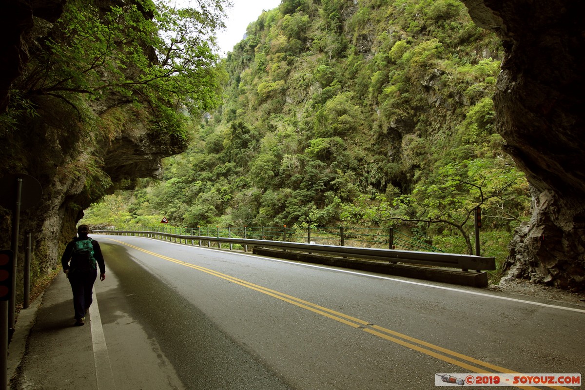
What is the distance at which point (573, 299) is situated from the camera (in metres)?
4.90

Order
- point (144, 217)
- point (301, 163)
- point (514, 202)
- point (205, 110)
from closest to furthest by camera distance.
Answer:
1. point (205, 110)
2. point (514, 202)
3. point (301, 163)
4. point (144, 217)

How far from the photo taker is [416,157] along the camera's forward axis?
2419cm

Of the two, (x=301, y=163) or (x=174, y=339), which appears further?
(x=301, y=163)

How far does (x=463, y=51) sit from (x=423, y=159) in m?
10.4

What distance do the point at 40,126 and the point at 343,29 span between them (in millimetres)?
47858

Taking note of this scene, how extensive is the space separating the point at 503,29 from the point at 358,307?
20.3 feet

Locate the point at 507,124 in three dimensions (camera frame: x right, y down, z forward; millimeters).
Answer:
(4827, -1583, 5961)

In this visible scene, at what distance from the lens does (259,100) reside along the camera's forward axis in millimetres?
53438

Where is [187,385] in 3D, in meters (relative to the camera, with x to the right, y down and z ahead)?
(-1.05, 1.92, 2.67)

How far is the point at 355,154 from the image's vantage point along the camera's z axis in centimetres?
2891

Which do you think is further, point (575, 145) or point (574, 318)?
point (575, 145)

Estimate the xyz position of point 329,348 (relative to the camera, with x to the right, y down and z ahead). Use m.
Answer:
(0.45, 1.89, 3.26)

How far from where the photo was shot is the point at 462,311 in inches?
172

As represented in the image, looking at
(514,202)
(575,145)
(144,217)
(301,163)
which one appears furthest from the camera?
(144,217)

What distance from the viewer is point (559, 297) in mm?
5016

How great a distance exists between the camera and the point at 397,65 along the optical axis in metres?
28.2

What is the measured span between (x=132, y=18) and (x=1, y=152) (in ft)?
14.4

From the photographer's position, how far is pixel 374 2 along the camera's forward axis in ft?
121

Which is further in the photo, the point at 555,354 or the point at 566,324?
the point at 566,324

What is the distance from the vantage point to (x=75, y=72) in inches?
211

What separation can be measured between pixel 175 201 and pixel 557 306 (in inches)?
1833

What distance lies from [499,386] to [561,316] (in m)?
2.62
